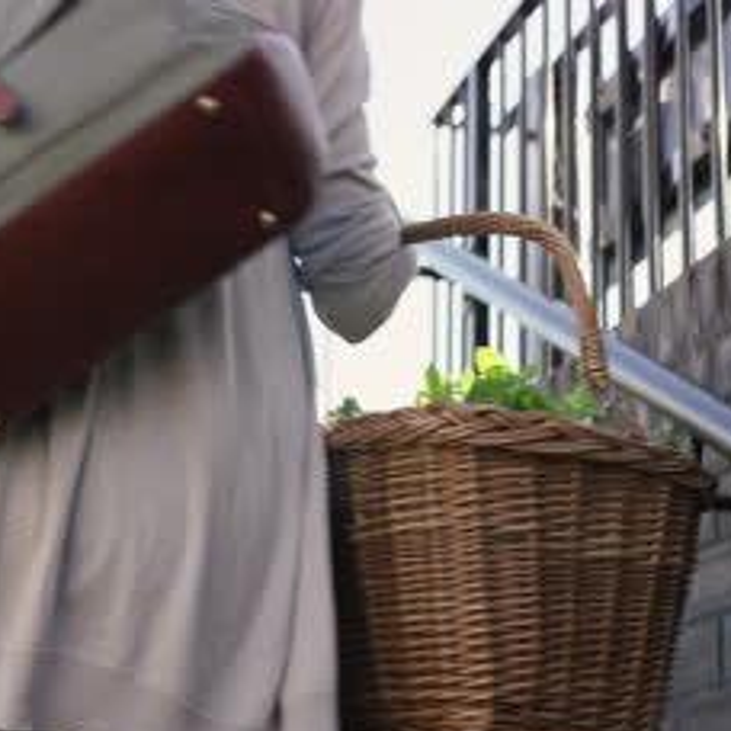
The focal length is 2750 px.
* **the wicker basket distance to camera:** 2.15 meters
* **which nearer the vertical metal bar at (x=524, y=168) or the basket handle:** the basket handle
